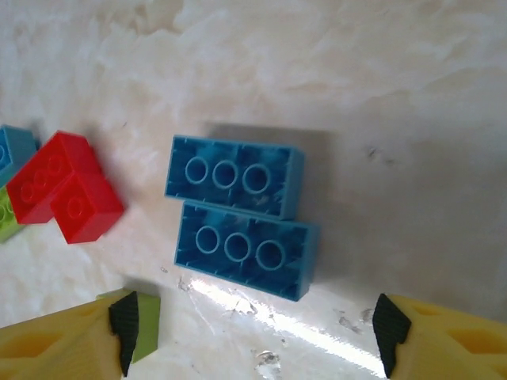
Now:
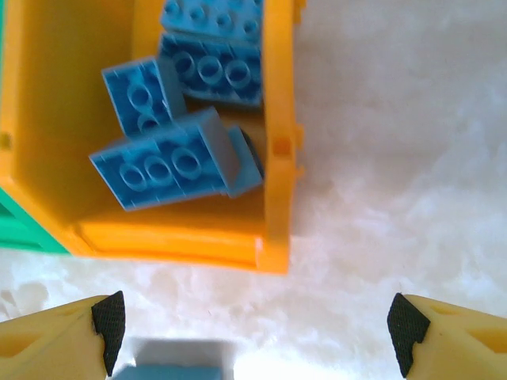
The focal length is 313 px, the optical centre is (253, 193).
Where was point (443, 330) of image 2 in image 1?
on the gripper
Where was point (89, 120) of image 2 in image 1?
out of view
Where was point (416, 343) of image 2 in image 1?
on the gripper
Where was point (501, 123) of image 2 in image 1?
out of view
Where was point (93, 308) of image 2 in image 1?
on the gripper
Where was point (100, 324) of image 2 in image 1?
on the gripper
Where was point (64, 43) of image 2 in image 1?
out of view
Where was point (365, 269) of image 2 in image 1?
out of view
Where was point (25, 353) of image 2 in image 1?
on the gripper
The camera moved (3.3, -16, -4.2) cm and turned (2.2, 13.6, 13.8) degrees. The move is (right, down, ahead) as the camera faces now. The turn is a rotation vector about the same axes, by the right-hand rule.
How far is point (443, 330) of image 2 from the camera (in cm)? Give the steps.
Same point in image 1: it moves with the camera, so can't triangulate
Estimated depth: about 6.8 cm
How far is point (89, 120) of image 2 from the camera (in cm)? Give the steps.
Same point in image 1: out of view, so can't triangulate
Estimated depth: about 16.4 cm
